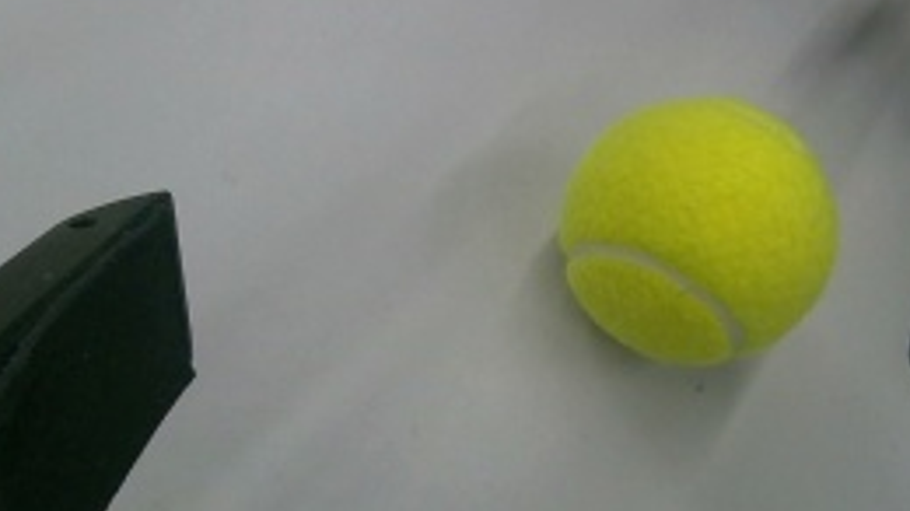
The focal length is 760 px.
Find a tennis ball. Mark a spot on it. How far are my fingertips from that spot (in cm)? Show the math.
Where the fingertips would meet: pixel (538, 253), depth ≈ 11.2 cm
Tennis ball: pixel (698, 236), depth ≈ 15.9 cm
Forward = object depth - fingertip depth = 15.9 - 11.2 = 4.7 cm
Right of the fingertips ≈ 3.8 cm
Down from the fingertips ≈ -0.1 cm
Straight-line distance = √(forward² + right² + down²) = √(4.7² + 3.8² + (-0.1)²) = 6.0 cm
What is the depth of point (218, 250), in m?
0.190
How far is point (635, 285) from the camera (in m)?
0.168
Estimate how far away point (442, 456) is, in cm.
18.1
